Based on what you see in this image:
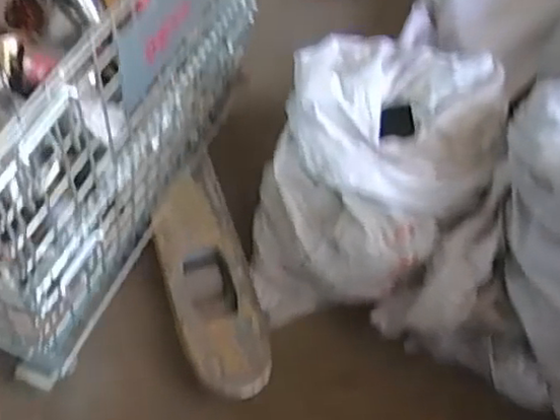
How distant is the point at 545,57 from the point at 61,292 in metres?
1.104

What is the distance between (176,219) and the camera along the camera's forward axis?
4.179 feet

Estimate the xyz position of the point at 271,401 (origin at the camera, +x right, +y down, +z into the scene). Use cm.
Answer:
(-1.7, 36.5, 124.9)

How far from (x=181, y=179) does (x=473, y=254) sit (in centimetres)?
57.8

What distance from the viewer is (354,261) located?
1.077 metres

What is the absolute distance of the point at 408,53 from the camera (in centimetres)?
126.6

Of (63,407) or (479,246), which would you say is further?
(63,407)

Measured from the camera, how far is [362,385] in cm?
126.8

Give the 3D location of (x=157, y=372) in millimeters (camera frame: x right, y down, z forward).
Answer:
(-239, 318, 1267)

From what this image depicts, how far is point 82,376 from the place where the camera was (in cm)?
124.2

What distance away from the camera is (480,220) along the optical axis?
3.570 feet

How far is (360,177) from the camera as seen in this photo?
3.413 ft

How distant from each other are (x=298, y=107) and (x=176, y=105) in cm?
22.5

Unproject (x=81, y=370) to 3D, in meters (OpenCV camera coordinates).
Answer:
(-0.383, 0.310, 1.243)

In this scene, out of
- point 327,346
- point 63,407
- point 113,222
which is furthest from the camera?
point 327,346

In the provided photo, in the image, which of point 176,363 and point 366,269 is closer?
point 366,269

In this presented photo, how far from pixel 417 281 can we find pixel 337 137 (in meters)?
0.277

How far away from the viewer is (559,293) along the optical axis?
0.965 metres

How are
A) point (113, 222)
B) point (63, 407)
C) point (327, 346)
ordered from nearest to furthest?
point (113, 222), point (63, 407), point (327, 346)

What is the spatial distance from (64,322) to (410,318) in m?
0.564

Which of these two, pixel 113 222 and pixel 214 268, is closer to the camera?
pixel 113 222

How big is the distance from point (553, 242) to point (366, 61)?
48.0 cm

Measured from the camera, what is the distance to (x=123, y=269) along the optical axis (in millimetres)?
1184
